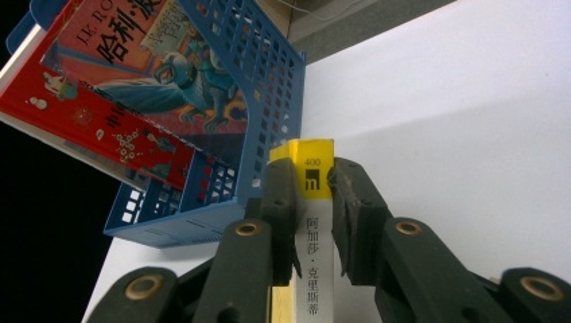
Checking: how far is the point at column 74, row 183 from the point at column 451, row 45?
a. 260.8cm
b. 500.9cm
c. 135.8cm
c

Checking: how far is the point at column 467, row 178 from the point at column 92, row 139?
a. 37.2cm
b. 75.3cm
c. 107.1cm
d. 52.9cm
a

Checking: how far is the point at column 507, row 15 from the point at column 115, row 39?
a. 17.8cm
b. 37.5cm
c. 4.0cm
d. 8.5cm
b

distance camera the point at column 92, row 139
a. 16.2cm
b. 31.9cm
b

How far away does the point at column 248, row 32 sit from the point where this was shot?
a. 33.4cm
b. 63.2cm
a

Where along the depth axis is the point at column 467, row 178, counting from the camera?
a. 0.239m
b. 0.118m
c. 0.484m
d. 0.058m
a

